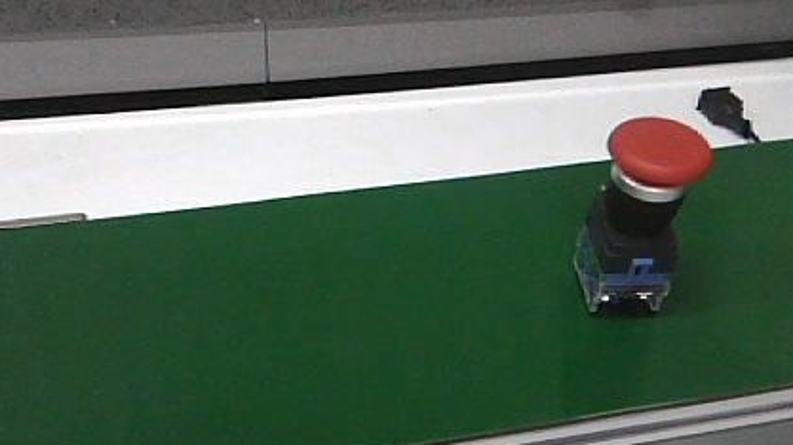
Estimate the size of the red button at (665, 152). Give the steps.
Physical size ≈ 3.5 cm
Edge pixels: (611, 152), (712, 152)
Size in the image = 712 − 611 = 101 px
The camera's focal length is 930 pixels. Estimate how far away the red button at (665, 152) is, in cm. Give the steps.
Distance from the camera = focal length × physical size ÷ size in the image = 930 × 3.5 ÷ 101 = 32.2 cm
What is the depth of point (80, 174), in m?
0.546
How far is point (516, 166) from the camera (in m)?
0.570
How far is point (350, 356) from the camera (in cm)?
36.7
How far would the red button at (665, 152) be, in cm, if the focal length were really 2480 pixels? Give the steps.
Distance from the camera = focal length × physical size ÷ size in the image = 2480 × 3.5 ÷ 101 = 85.9 cm
